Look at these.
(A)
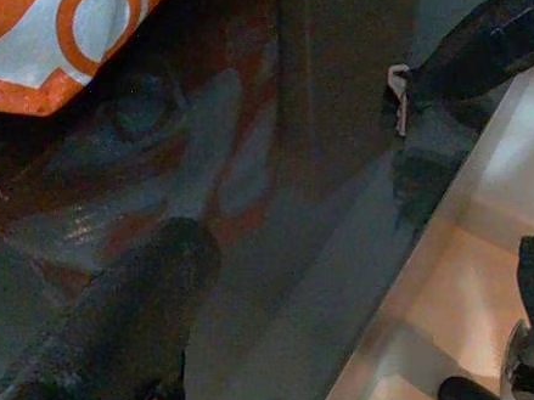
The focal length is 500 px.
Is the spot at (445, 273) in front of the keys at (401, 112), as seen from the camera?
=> No
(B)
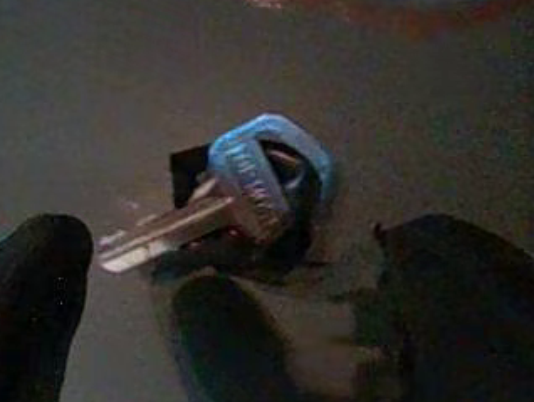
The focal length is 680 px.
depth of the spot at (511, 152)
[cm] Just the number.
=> 15.1
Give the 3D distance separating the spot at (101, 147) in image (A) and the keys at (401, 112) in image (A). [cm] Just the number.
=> 16.2
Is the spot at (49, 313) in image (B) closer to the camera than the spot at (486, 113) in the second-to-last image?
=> Yes
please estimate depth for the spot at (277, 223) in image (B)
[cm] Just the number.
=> 12.3
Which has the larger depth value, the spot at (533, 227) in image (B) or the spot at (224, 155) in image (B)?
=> spot at (533, 227) in image (B)
